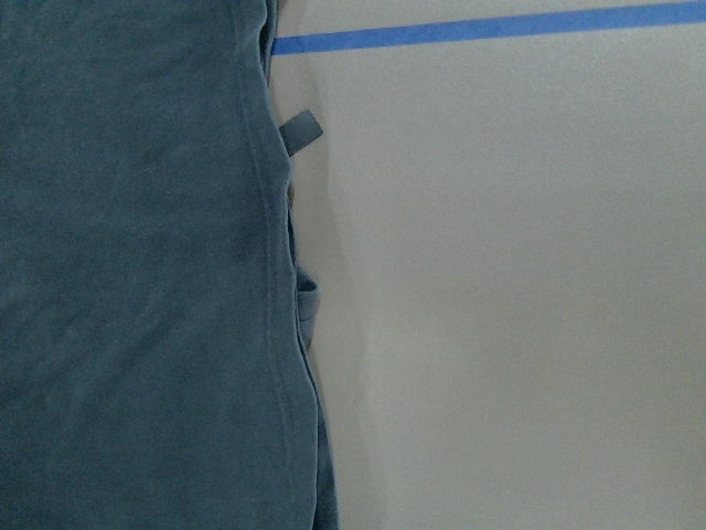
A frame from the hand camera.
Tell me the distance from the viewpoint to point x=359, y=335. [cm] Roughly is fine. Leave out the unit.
27
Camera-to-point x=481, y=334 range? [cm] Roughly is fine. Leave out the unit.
25
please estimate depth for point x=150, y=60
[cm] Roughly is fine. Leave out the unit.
30
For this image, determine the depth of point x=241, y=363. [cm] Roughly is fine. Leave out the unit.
28
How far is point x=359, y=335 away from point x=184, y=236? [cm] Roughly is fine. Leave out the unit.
11
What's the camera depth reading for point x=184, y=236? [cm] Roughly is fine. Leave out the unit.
29
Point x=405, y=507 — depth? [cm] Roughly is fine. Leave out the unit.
26
